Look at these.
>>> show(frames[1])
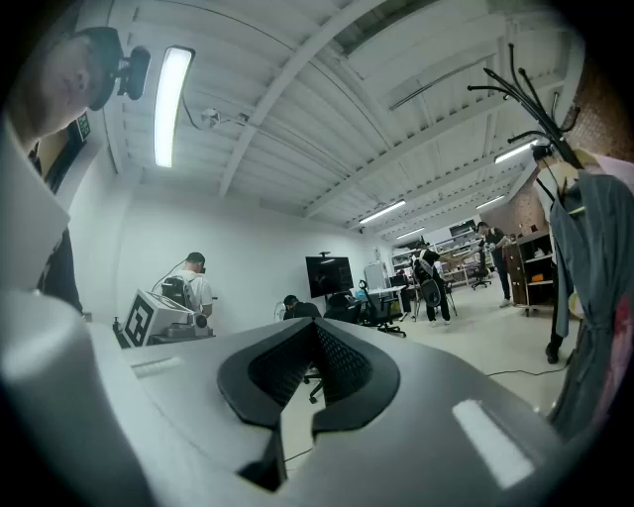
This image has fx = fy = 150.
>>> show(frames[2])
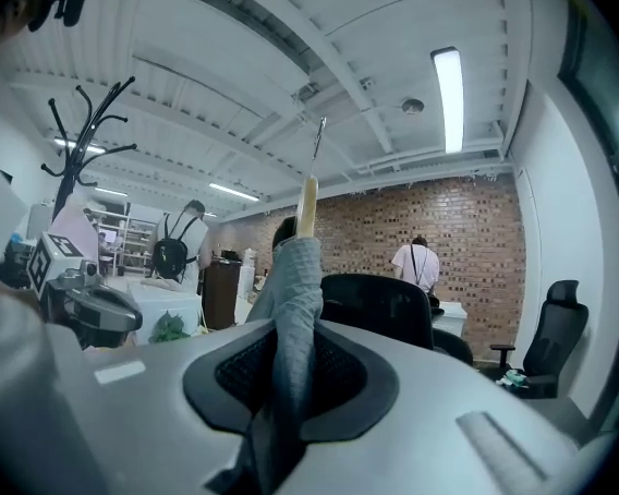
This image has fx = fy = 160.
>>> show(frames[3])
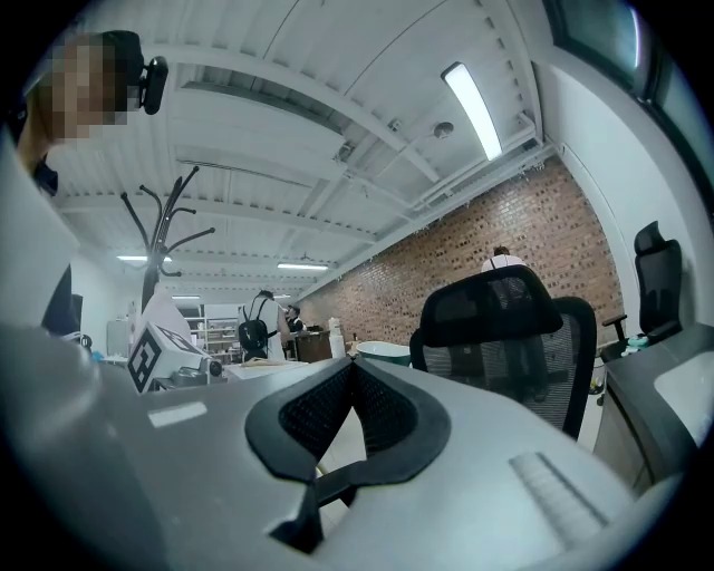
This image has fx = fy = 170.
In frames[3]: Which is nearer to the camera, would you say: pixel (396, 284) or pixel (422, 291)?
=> pixel (422, 291)
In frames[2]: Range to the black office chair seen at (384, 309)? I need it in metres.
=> Roughly 0.34 m.
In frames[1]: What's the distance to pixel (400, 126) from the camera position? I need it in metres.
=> Roughly 1.51 m.
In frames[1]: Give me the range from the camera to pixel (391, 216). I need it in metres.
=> It's roughly 4.31 m from the lens.
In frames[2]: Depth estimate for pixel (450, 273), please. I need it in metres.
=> Looks like 1.70 m.
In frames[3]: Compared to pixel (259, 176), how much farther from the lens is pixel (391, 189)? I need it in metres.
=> Pixel (391, 189) sits 0.54 m further back.
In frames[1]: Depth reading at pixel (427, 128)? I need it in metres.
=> About 1.48 m from the camera.
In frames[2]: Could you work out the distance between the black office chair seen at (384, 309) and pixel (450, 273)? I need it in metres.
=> About 2.10 m apart.
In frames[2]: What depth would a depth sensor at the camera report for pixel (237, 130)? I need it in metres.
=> It's about 1.90 m away.
